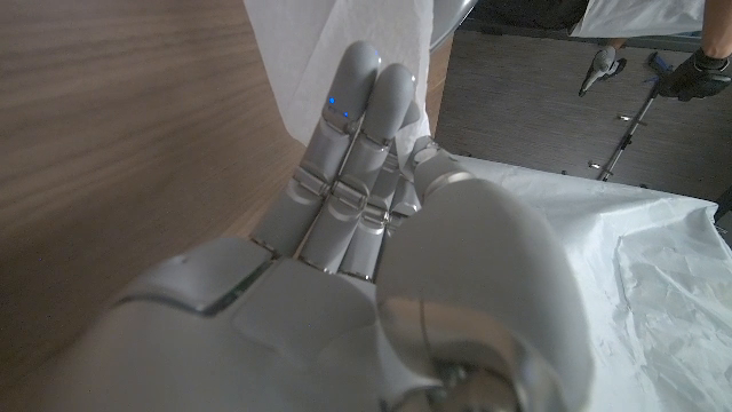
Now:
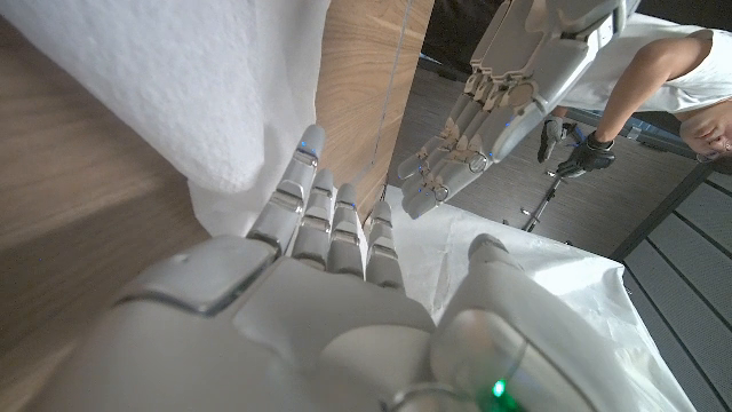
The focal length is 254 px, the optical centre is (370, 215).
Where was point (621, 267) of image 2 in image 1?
[713, 206]
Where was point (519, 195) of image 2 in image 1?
[586, 147]
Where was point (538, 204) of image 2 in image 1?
[610, 155]
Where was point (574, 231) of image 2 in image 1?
[661, 180]
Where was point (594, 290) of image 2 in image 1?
[671, 229]
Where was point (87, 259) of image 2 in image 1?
[276, 172]
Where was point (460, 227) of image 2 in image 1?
[512, 182]
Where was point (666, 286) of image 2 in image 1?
out of view
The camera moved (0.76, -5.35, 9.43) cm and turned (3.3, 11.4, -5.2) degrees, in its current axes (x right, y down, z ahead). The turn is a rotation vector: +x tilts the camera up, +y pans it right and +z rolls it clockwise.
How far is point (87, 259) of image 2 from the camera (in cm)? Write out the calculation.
Same point in image 1: (276, 172)
Lens distortion: small
Corrected for the turn = (276, 172) rotated by (-3.3, -11.4, 5.2) degrees = (219, 172)
Disparity in x = 219 - 87 = 132 px
Pixels from centre = 219 - 370 = -151 px
Depth = (focal length * move right - pixels from centre * move ahead) / disparity = (254 * 0.76 - (-151) * 9.43) / 132 = (193.04 - (-1423.93)) / 132 = 1616.97 / 132 = 12.2 cm
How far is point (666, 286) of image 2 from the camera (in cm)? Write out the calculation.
Same point in image 1: out of view, so can't triangulate
Estimated depth: about 139.2 cm
